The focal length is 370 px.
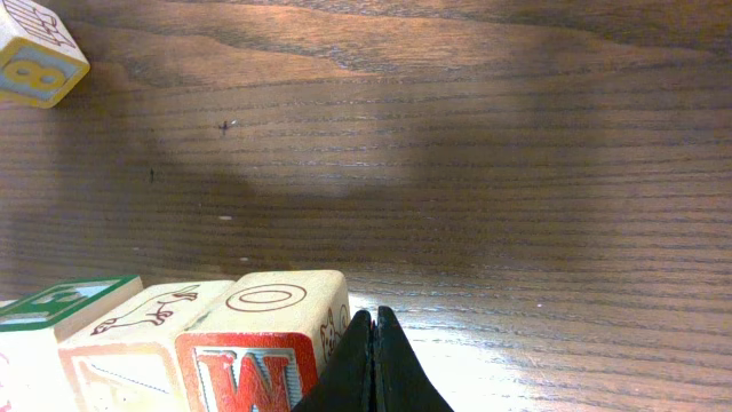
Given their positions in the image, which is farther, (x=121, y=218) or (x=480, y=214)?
(x=121, y=218)

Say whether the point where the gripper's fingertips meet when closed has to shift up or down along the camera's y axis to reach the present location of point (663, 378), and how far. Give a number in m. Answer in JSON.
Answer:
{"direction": "down", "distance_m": 0.018}

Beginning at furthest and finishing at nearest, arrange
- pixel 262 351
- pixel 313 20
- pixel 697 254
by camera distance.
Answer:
pixel 313 20 > pixel 697 254 > pixel 262 351

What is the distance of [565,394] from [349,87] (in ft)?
0.41

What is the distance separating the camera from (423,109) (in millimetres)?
128

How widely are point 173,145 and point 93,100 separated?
46mm

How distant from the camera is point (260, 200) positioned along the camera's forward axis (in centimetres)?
14.2

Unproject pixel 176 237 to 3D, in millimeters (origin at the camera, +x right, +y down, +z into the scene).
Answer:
(-75, 13, 149)

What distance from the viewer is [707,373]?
0.361ft

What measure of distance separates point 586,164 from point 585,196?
1.0 centimetres

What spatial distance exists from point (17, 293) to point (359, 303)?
160 mm

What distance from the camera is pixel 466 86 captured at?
125mm

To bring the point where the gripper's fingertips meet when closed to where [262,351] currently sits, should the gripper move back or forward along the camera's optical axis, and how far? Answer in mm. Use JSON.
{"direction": "back", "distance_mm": 19}

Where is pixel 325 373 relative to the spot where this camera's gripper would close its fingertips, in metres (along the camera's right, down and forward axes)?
(-0.006, -0.006, -0.031)

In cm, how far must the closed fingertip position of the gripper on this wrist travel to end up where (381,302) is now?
3.7

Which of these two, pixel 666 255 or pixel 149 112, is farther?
pixel 149 112

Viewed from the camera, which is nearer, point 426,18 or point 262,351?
point 262,351

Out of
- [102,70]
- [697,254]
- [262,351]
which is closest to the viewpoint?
[262,351]

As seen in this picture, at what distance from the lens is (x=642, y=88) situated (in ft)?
0.37

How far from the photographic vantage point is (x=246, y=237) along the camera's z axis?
14.3cm

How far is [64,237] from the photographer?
162mm

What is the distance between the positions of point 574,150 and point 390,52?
0.07 metres

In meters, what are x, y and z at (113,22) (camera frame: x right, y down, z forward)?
(-0.106, -0.078, 0.156)

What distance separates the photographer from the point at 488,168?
0.12 m

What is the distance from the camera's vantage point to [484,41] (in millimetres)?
124

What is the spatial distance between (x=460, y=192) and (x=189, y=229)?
10.6 centimetres

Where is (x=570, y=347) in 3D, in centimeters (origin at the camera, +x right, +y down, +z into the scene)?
(6.7, 4.6, 11.8)
